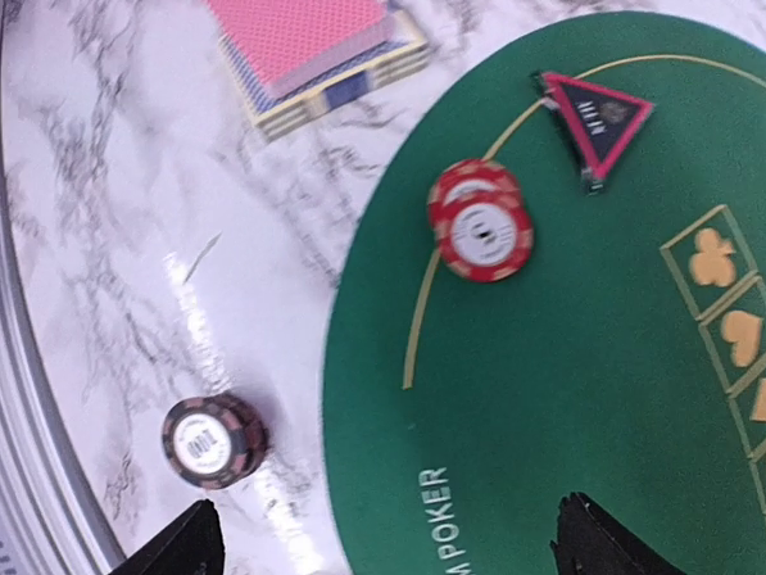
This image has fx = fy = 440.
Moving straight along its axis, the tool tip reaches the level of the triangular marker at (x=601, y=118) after 14.7 cm.
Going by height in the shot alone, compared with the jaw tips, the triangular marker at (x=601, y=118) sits higher.
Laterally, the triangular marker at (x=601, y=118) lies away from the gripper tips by 10.5 cm to the right.
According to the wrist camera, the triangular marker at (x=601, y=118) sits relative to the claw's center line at 8.8 cm up.
